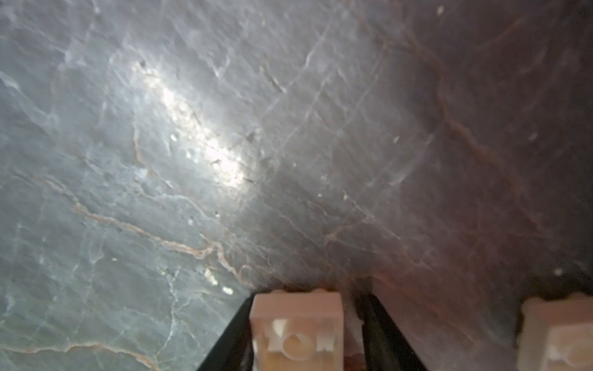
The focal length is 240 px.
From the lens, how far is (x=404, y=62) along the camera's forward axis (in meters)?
0.066

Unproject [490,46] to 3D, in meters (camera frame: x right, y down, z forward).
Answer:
(0.055, -0.037, 0.063)

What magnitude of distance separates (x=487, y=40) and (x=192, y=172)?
0.096m

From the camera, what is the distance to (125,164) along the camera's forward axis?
0.268ft

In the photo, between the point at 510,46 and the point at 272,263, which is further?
the point at 272,263

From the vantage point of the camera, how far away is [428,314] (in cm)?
9.6

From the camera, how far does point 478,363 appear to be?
0.104 metres

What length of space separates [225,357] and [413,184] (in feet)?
0.247

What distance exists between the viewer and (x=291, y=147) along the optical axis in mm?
76

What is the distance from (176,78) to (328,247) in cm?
7.1

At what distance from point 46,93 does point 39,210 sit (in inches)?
1.59

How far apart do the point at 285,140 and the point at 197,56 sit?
0.034m

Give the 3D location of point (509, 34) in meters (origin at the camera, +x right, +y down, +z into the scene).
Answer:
(0.059, -0.039, 0.062)

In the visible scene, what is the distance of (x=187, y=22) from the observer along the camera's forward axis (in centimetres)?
6.6

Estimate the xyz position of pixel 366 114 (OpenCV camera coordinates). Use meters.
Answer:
(0.022, -0.021, 0.072)

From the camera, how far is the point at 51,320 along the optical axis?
4.24 inches

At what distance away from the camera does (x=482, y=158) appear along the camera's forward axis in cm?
7.4

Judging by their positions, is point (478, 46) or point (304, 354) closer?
point (478, 46)

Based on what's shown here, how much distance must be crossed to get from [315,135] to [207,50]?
0.127 feet

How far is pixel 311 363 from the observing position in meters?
0.091
